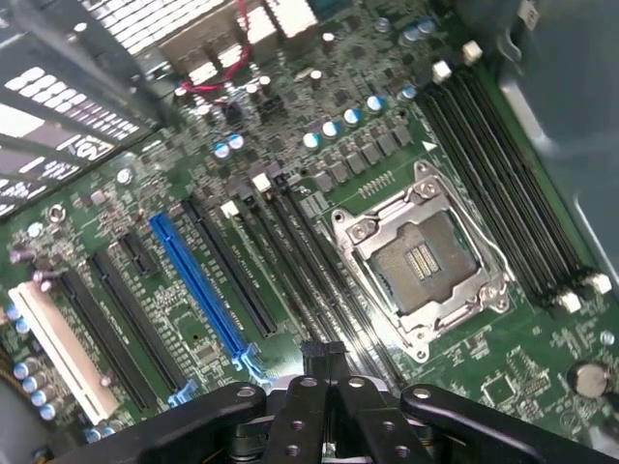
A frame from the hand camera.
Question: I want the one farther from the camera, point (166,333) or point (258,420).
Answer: Point (166,333).

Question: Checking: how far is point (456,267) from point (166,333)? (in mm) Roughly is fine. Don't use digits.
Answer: One hundred seventy-three millimetres.

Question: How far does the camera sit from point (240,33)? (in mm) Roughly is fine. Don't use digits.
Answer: One hundred ninety-five millimetres.

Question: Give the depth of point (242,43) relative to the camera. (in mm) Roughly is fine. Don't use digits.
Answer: Two hundred millimetres.

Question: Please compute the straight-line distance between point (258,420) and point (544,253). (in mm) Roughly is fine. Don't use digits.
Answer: Two hundred one millimetres.

